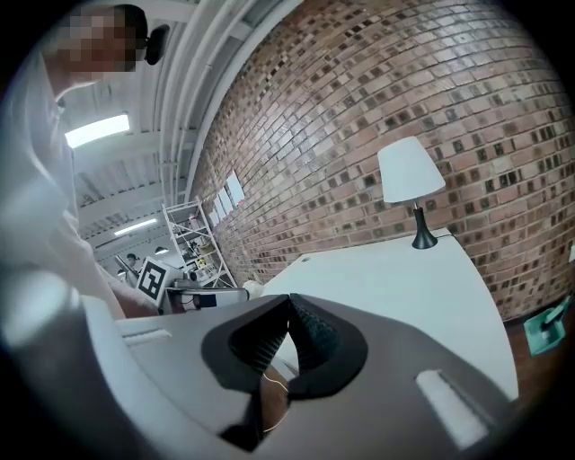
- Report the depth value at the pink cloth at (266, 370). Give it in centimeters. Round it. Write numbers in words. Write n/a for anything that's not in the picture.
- n/a
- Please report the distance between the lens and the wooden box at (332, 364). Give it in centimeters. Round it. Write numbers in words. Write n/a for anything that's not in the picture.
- n/a
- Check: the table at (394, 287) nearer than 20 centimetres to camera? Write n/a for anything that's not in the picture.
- No
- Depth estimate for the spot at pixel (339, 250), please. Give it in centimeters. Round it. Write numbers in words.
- Seventy-three centimetres
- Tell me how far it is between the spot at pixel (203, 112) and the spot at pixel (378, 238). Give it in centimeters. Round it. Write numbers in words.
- Two hundred fifty-seven centimetres
